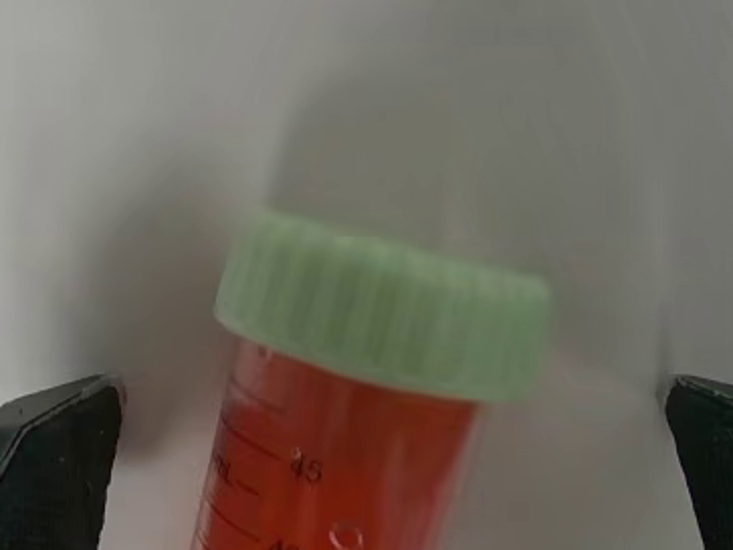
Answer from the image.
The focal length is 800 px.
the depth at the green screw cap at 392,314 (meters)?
0.079
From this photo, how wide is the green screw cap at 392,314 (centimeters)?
1.5
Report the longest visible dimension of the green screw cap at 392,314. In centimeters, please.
3.9
